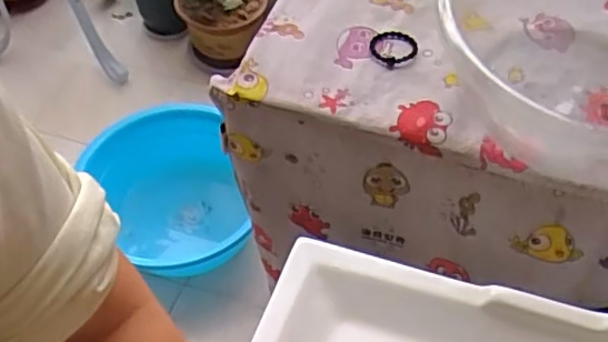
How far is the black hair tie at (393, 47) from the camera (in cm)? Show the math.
Edges: (369, 50), (418, 50)
Actual size ≈ 5.4 cm
Size in pixels = 418 - 369 = 49 px
Focal length ≈ 640 px
Distance from the camera = focal length · actual size / size in pixels = 640 · 5.4 / 49 = 70.5 cm
